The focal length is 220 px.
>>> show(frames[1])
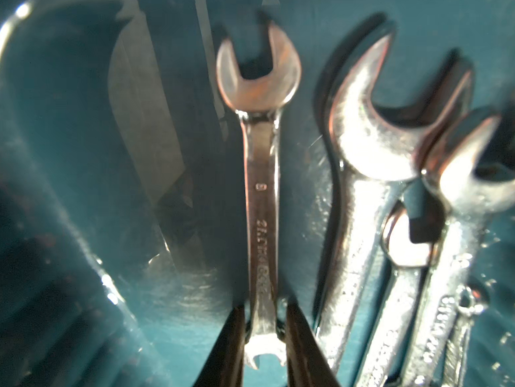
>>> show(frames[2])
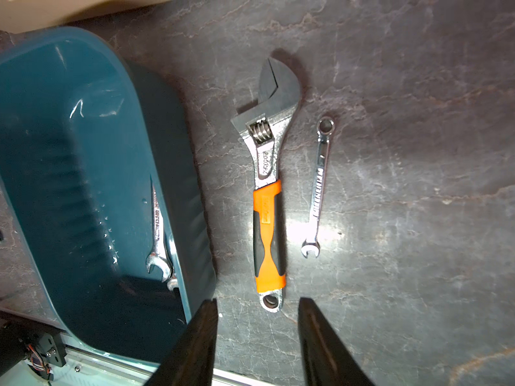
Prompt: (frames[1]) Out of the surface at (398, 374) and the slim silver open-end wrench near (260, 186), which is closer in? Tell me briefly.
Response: The slim silver open-end wrench near (260, 186) is closer to the camera.

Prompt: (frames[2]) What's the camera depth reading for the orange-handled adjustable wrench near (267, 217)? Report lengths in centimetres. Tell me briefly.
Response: The camera is 18.0 cm from the orange-handled adjustable wrench near (267, 217).

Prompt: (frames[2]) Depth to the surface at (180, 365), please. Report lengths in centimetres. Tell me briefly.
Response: Looks like 6.1 cm.

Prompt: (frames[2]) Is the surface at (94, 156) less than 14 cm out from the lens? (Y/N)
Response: N.

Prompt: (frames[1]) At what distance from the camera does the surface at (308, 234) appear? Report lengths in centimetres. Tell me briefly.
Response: Estimated at 7.5 cm.

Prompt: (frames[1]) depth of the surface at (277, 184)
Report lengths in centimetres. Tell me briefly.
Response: Looks like 6.5 cm.

